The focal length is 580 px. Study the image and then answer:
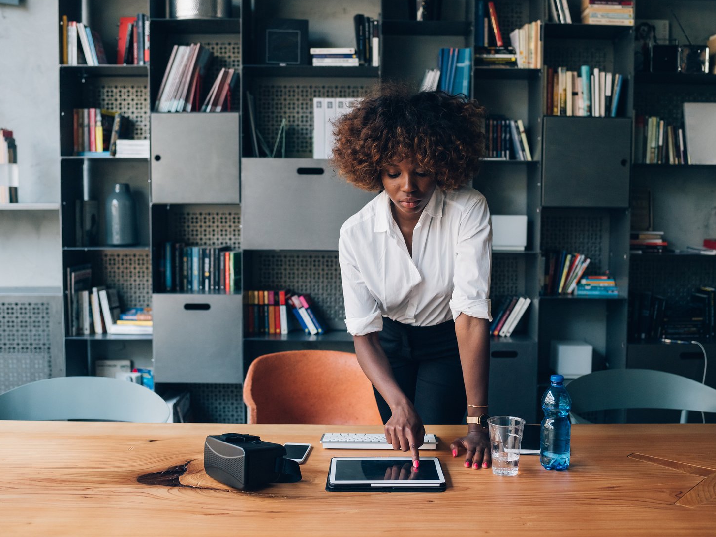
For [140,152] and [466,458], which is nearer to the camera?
[466,458]

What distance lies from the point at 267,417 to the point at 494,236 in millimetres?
1629

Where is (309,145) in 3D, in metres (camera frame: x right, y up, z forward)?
(-0.27, 0.67, 3.18)

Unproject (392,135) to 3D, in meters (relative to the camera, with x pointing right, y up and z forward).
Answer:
(0.09, 0.34, 1.47)

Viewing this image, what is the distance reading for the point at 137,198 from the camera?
128 inches

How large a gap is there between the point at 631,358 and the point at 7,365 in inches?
125

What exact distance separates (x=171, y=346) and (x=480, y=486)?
217 centimetres

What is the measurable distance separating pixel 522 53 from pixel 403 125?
5.61 feet

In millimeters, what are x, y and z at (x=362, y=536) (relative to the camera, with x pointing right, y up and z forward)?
(7, -425, 916)

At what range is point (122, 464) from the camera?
121 centimetres

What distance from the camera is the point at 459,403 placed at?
1.76 metres

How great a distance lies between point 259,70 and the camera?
2997 millimetres

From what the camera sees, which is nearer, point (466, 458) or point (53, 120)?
point (466, 458)

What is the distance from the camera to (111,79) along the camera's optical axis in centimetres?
319

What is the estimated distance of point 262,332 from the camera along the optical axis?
305cm

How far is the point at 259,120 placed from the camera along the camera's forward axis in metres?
3.18

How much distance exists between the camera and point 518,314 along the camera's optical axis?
117 inches

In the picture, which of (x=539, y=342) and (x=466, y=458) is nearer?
(x=466, y=458)

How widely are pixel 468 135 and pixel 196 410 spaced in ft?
7.95

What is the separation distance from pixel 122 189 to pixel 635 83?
2.81 meters

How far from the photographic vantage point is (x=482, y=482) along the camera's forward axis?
111 centimetres
